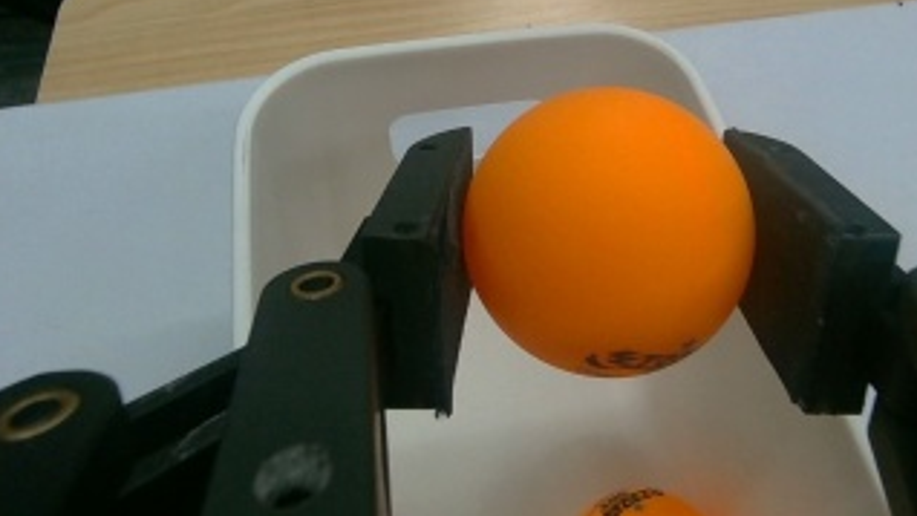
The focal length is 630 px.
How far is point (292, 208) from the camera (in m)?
0.151
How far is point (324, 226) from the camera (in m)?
0.174
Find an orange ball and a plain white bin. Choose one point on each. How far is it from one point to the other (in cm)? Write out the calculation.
Orange ball: at (607, 232), depth ≈ 8.0 cm
Plain white bin: at (557, 439), depth ≈ 18.5 cm
Gap across the image ≈ 7.2 cm
Depth gap = 18.5 - 8.0 = 10.5 cm
Straight-line distance = sqrt(gap across the image^2 + depth gap^2) = sqrt(7.2^2 + 10.5^2) = 12.7 cm
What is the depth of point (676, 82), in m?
0.145
